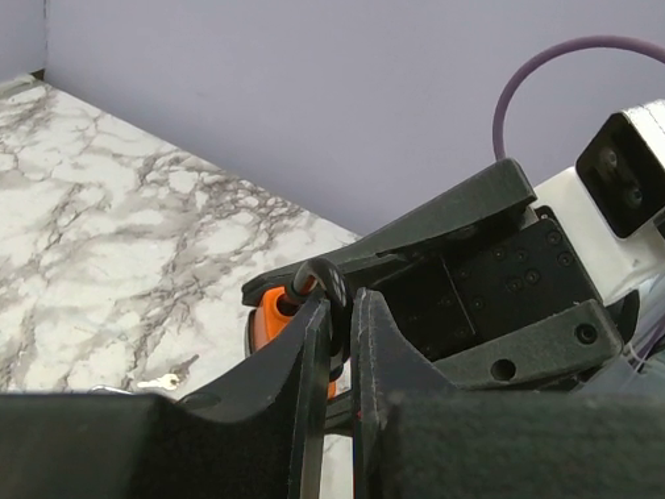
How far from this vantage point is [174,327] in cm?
54.2

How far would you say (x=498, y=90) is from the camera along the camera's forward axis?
0.66m

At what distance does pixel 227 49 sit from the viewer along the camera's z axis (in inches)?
29.06

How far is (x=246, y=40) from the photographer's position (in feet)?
2.37

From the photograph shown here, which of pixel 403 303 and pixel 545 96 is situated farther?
pixel 545 96

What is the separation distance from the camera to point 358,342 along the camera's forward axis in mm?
102

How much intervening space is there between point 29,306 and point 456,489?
55.8 cm

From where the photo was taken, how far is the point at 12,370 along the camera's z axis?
0.45 metres

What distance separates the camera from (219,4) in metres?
0.71

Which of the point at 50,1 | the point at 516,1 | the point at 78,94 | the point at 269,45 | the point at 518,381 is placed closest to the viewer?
the point at 518,381

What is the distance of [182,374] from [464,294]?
14.09 inches

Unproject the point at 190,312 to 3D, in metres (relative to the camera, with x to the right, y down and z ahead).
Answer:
(-0.151, 0.067, 0.563)

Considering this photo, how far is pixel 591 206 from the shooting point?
20.9 centimetres

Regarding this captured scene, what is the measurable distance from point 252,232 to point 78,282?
22.7cm

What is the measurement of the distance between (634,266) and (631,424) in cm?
19.6

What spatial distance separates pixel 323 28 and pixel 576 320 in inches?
23.67

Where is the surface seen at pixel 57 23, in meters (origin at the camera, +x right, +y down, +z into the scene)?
(-0.416, -0.343, 0.797)

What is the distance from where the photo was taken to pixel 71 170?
0.67 m

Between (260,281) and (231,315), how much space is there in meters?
0.40

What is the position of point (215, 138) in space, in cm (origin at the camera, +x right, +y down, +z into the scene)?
(-18.3, -17.4, 82.0)

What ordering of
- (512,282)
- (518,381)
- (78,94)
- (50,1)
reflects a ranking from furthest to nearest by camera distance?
(78,94), (50,1), (512,282), (518,381)

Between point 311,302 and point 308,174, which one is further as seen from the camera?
point 308,174
